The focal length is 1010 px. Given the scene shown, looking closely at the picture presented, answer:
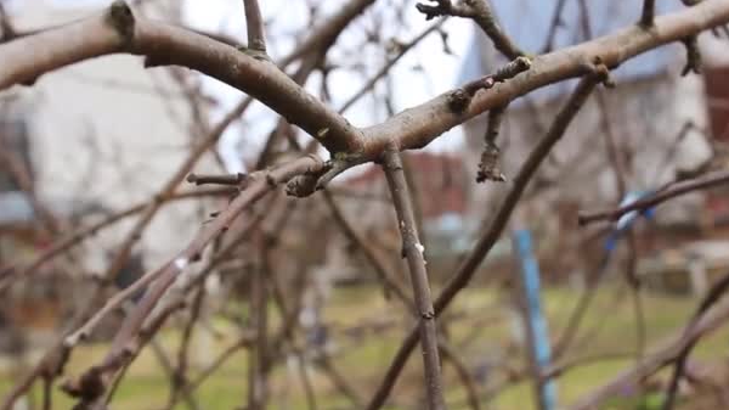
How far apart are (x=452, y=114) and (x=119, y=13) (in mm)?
357

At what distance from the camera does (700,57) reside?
49.9 inches

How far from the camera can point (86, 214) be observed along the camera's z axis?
5.15 meters

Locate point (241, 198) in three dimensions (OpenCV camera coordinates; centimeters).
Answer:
(-9, 0, 77)

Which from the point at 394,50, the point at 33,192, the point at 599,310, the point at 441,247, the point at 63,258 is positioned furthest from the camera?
the point at 599,310

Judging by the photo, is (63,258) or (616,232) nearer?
(616,232)

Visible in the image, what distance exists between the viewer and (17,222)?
8555mm

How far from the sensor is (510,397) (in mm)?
5903

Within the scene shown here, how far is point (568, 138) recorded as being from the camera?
4613 millimetres

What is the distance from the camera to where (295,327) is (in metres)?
3.15

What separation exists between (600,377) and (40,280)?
132 inches

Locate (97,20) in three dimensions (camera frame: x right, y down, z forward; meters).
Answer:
(-0.16, -0.11, 0.61)

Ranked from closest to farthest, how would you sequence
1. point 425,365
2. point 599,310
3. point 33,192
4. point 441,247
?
point 425,365 → point 33,192 → point 441,247 → point 599,310

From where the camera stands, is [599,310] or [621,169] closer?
[621,169]

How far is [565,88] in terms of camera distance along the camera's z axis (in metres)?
2.96

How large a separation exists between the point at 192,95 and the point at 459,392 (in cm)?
274

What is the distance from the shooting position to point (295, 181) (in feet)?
2.49

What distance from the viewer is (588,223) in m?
1.43

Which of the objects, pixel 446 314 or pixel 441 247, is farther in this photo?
pixel 441 247

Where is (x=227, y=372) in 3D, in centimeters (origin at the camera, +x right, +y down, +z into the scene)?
(-75, 93, 557)

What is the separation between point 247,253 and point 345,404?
327cm

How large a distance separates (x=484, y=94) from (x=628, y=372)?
1.05 m

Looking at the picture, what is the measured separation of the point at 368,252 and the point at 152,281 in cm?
103
